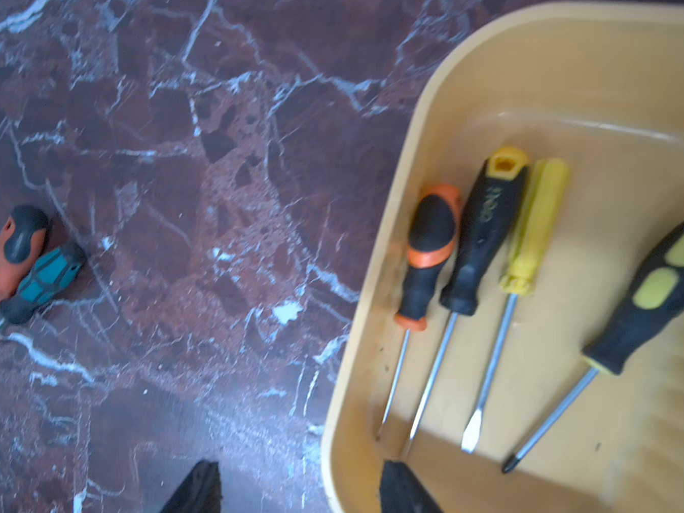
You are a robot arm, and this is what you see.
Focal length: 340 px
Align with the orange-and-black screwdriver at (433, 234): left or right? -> The orange-and-black screwdriver at (433, 234) lies to the gripper's right.
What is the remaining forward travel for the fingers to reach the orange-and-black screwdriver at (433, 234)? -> Depth-wise, along the approach, the orange-and-black screwdriver at (433, 234) lies in front of the fingers by 11.9 centimeters.
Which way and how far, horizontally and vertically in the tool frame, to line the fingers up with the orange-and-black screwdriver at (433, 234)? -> To center the orange-and-black screwdriver at (433, 234) on the tool axis, the gripper moves 7.3 centimeters right and 2.3 centimeters up.
